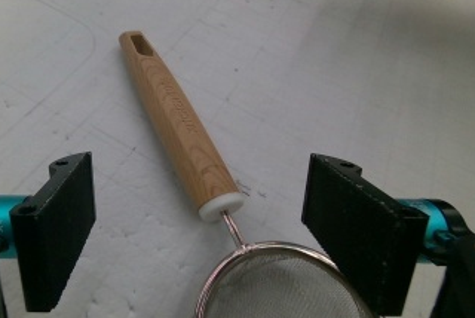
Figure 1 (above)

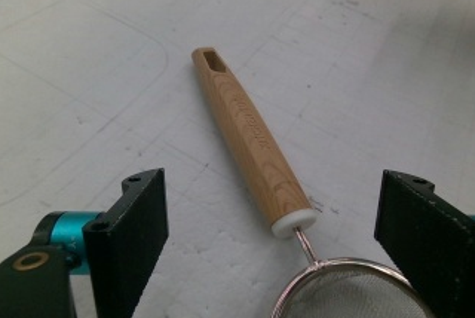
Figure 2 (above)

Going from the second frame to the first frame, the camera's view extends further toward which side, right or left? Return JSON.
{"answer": "right"}
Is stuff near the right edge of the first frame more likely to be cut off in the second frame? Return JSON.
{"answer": "yes"}
